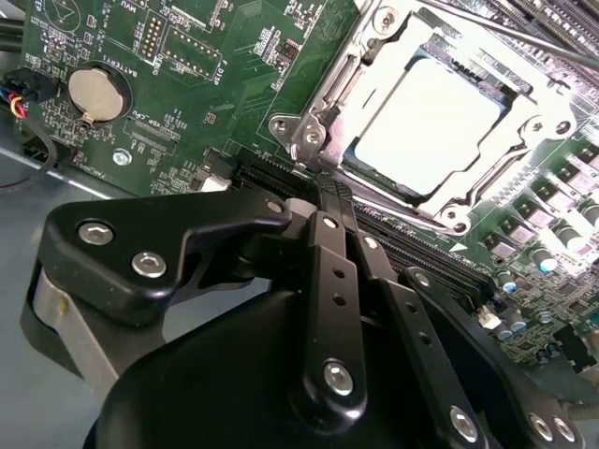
1. What depth would a depth sensor at the camera report for the coin battery at (98, 90)? Report lengths in mm. Roughly is fine. Say it as you would aloud.
One hundred thirty-six millimetres
2. Camera distance of the green motherboard at (235, 84)? Report lengths in mm. Roughly is fine. Say it as you would aloud.
One hundred thirty-nine millimetres
3. How far off is the cpu at (426, 125) from the coin battery at (98, 90)? Report lengths in mm. Roughly is fine. Say it as you would aloud.
One hundred twenty-two millimetres
4. If you stretched a string from the green motherboard at (235, 84) straight to point (124, 363), how long would it be? Report lengths in mm. Roughly is fine. Say it as you would aloud.
One hundred seven millimetres
